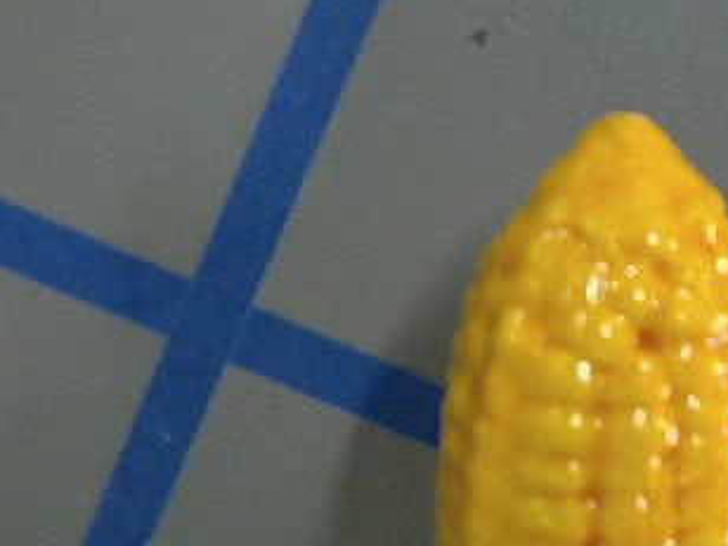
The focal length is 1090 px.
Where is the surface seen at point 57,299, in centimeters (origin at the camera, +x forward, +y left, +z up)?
(17.7, 4.7, -0.4)

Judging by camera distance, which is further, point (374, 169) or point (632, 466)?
point (374, 169)

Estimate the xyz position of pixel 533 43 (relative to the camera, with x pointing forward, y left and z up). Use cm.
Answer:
(16.4, -2.6, 3.5)

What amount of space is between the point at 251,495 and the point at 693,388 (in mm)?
82

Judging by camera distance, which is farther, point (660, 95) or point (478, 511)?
point (660, 95)

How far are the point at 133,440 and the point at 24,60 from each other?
0.061 metres

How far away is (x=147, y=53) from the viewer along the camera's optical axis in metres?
0.171

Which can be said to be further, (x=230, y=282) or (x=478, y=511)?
(x=230, y=282)

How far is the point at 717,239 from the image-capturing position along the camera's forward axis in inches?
5.12

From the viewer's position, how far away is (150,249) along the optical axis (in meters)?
0.175

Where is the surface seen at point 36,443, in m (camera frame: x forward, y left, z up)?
(0.181, 0.051, -0.027)

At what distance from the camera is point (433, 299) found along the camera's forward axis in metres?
0.171

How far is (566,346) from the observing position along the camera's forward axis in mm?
123

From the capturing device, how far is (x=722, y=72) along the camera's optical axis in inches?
6.34

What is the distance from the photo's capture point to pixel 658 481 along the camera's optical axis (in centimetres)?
12.0

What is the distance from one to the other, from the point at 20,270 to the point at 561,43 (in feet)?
0.299

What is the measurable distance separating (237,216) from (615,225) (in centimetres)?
6.7

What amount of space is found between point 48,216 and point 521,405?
0.088 meters

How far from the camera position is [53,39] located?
17.2cm

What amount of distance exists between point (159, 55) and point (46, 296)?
0.137ft

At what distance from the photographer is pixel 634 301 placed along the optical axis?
0.406 ft
